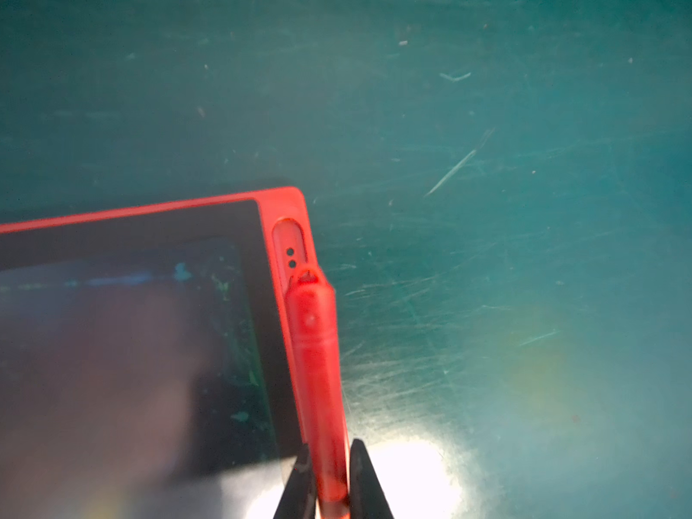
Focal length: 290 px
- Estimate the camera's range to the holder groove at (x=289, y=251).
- 9.8 centimeters
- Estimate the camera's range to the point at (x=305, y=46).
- 10.1 centimeters
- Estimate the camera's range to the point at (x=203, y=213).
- 9.1 centimeters
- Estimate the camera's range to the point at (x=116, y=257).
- 8.5 centimeters
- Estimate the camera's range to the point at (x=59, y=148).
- 8.3 centimeters
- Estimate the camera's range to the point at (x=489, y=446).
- 11.8 centimeters
